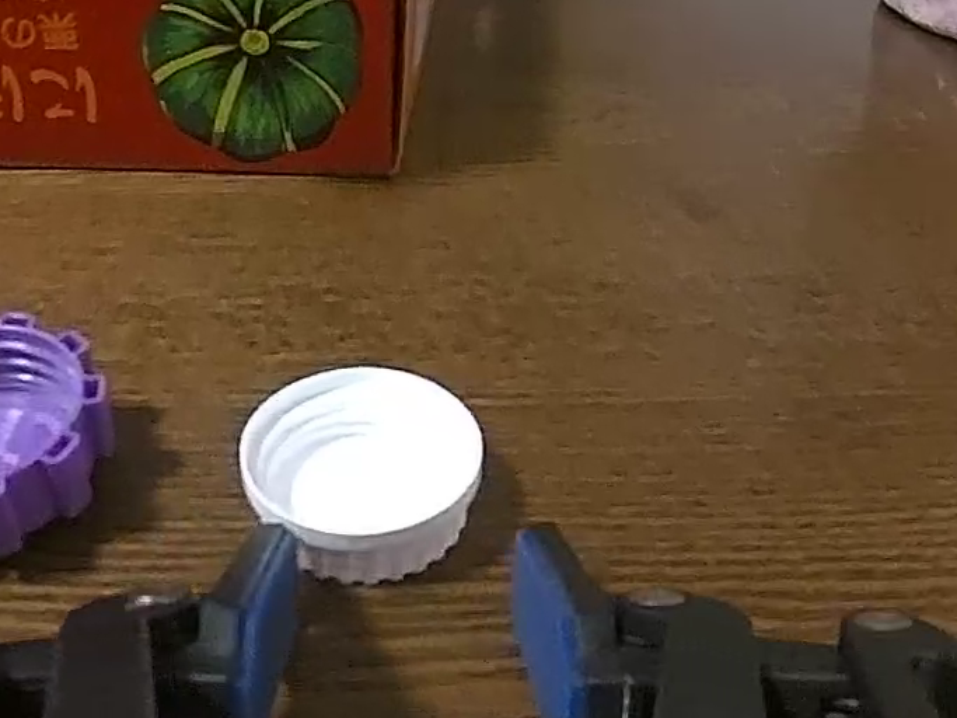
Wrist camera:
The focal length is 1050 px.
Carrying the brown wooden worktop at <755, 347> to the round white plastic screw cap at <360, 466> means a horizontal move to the left in the frame.
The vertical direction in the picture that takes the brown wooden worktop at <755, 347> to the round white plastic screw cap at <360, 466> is down.
